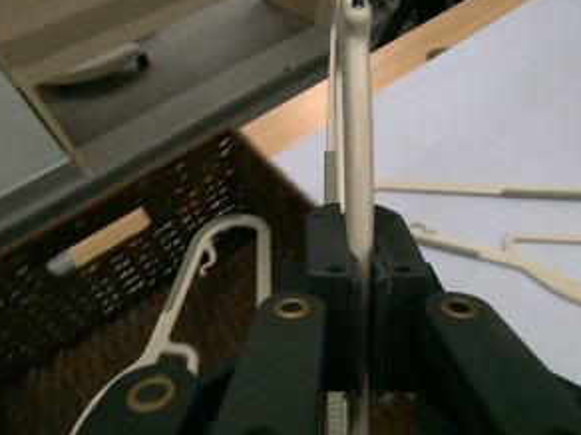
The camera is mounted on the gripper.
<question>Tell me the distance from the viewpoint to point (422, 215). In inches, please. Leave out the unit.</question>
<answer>16.1</answer>
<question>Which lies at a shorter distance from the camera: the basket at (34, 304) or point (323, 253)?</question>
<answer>point (323, 253)</answer>
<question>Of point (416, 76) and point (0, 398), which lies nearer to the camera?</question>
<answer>point (0, 398)</answer>
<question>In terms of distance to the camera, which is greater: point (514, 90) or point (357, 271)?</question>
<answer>point (514, 90)</answer>
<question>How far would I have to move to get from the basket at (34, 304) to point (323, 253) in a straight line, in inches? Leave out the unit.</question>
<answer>12.5</answer>
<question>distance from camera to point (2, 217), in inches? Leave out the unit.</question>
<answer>53.6</answer>
